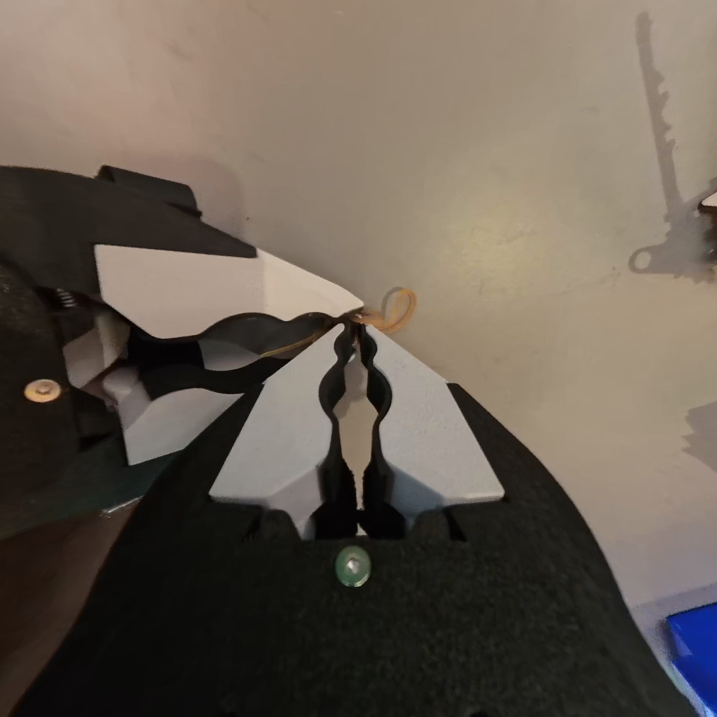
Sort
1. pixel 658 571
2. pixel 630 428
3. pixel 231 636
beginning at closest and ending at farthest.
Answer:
pixel 231 636 → pixel 630 428 → pixel 658 571

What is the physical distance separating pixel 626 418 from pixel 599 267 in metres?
0.10

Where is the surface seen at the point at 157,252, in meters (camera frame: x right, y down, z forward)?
(-0.053, -0.028, 0.079)

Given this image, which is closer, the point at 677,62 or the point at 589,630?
the point at 589,630

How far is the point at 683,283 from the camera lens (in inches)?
5.92

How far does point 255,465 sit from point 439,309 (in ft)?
0.39

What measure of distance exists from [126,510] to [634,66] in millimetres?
346

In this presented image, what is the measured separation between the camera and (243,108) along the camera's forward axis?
0.407 ft

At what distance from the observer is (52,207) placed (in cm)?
6.4

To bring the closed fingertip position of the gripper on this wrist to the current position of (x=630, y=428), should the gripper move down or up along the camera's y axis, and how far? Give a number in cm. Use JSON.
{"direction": "down", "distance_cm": 5.8}

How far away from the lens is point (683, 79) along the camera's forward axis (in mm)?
120

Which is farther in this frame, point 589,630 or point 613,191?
point 613,191

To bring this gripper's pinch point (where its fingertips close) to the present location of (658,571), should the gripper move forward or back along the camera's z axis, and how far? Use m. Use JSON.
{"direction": "forward", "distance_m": 0.079}

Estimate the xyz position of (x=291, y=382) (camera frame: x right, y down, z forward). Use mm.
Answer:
(-21, 8, 96)

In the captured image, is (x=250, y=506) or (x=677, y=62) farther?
(x=677, y=62)

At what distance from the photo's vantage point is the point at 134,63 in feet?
0.39

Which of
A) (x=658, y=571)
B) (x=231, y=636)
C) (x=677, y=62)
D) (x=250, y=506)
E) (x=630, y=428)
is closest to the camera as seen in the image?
(x=231, y=636)

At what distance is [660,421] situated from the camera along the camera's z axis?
0.592 feet

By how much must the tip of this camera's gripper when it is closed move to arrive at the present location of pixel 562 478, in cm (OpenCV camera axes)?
(13.4, 9.4, 4.5)

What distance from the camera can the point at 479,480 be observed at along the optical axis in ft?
0.22

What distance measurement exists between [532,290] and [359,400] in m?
0.11

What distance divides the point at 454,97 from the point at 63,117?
0.529 feet

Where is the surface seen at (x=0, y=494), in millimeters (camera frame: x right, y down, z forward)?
(-88, 34, 74)

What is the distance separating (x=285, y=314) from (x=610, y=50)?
0.16 meters

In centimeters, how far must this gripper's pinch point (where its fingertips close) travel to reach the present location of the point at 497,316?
7.4

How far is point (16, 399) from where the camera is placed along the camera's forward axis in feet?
0.23

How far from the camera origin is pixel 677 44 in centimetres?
11.6
